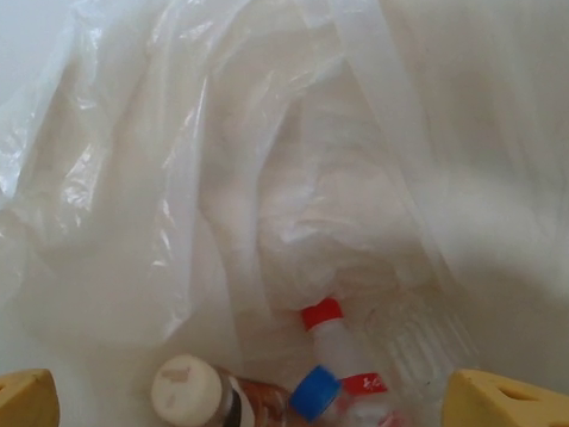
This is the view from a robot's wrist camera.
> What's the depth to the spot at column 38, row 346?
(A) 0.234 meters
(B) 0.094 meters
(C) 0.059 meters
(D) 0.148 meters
D
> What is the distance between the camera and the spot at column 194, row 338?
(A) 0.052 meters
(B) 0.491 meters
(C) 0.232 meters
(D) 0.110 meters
C
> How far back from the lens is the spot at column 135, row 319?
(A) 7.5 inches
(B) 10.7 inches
A
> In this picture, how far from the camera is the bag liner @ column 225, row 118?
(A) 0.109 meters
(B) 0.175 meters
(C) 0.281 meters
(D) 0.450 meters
B
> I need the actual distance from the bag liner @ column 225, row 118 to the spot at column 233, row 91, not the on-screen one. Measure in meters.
0.012 meters
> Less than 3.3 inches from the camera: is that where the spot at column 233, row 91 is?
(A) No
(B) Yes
A
